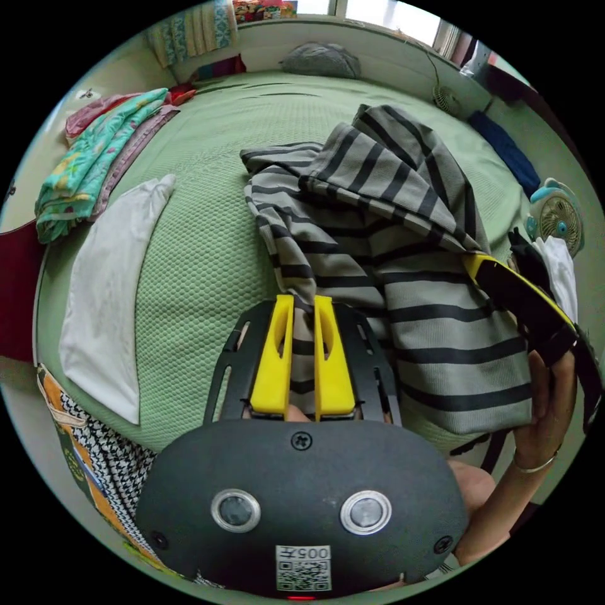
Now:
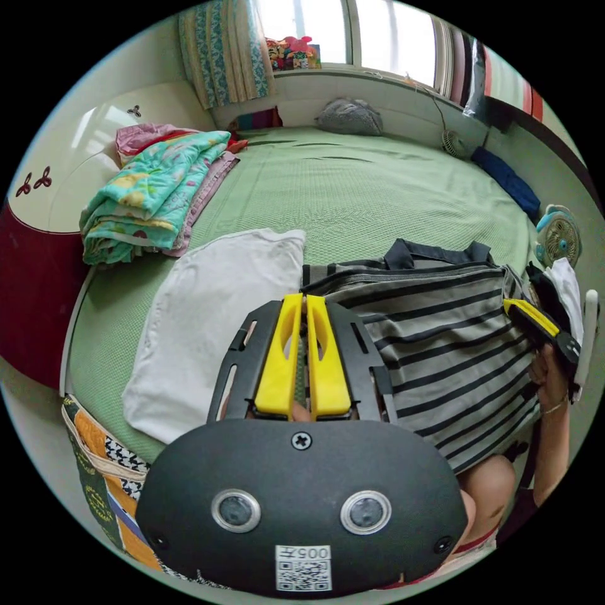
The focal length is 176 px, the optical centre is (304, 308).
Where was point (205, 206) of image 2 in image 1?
[129, 166]
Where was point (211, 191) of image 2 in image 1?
[136, 150]
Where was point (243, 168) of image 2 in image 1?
[177, 119]
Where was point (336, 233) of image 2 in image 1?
[212, 169]
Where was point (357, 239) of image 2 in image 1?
[230, 172]
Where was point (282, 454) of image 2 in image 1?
on the gripper
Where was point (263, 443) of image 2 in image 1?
on the gripper
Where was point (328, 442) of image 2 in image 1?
on the gripper
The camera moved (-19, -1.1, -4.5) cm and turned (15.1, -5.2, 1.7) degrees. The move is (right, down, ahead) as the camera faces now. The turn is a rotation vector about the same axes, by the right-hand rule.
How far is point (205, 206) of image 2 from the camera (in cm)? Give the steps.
In image 1: (129, 166)
Lens distortion: too large to triangulate
Depth by eye: about 42.4 cm
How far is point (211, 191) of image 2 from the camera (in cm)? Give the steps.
In image 1: (136, 150)
Lens distortion: too large to triangulate
Depth by eye: about 42.9 cm
